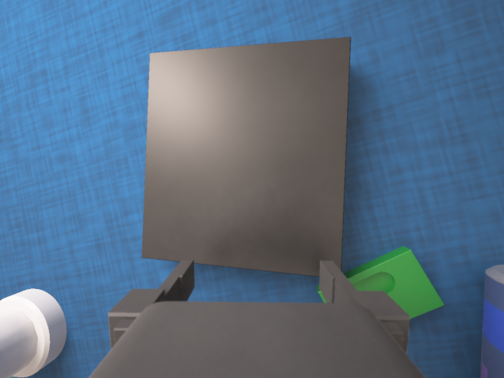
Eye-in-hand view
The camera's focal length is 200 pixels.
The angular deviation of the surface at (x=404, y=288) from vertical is 90°.
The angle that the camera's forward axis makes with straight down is 10°.
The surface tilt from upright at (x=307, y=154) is 90°.
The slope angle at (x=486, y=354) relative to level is 68°.
